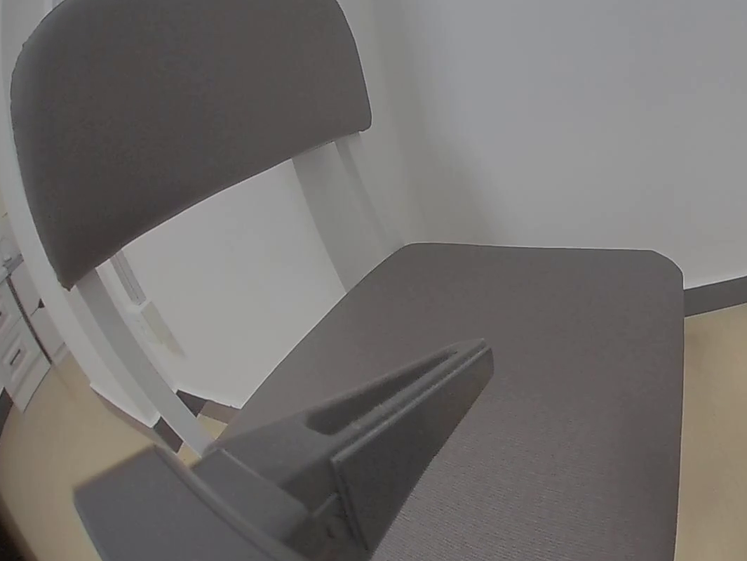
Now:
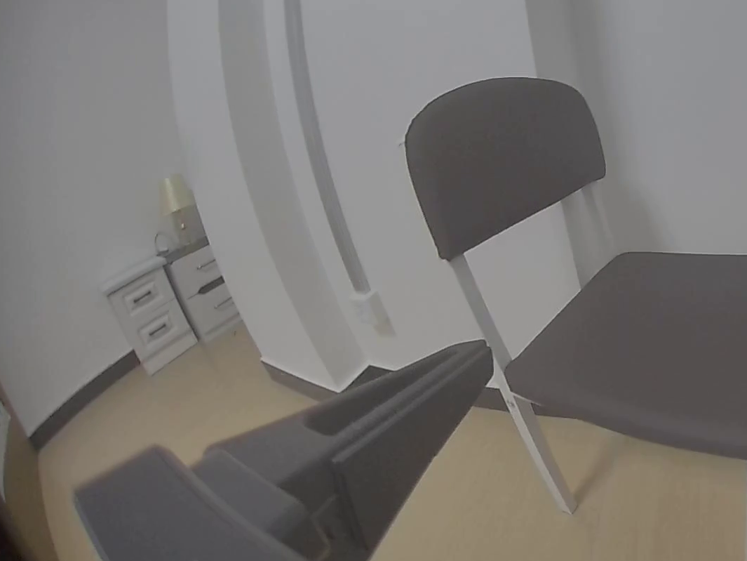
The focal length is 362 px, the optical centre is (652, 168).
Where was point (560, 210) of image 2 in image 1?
[296, 185]
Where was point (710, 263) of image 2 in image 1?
[525, 264]
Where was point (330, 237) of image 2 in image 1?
hidden
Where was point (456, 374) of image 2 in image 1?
on the gripper
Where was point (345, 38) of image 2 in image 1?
out of view
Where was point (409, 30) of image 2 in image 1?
out of view
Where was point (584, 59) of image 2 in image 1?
out of view
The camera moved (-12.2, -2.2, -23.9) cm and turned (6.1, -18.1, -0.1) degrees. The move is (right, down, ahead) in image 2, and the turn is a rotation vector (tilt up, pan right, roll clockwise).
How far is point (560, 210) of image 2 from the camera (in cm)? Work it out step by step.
In image 1: (296, 185)
Lens distortion: too large to triangulate
Depth by eye ≈ 65.7 cm
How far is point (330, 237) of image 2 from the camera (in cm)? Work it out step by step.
In image 1: hidden, so can't triangulate
Depth by eye ≈ 74.0 cm
